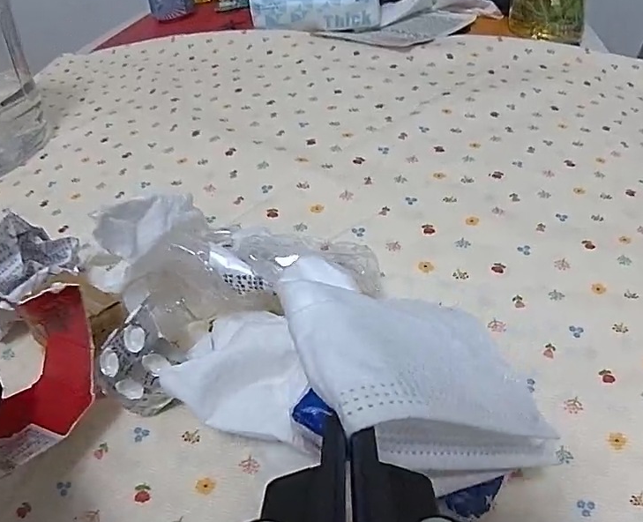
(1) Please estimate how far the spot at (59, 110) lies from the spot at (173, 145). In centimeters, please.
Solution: Roughly 19.6 cm.
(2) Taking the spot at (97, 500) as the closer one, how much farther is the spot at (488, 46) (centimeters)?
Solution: Roughly 30.5 cm.
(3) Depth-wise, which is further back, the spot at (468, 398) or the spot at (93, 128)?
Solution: The spot at (93, 128).
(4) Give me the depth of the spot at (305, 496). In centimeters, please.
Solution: Roughly 9.1 cm.
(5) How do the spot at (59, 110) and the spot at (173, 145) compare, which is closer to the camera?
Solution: The spot at (173, 145).
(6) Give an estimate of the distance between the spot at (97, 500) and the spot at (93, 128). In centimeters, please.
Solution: Roughly 35.5 cm.
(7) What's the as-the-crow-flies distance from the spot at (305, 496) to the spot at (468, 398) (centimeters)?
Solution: Roughly 7.2 cm.
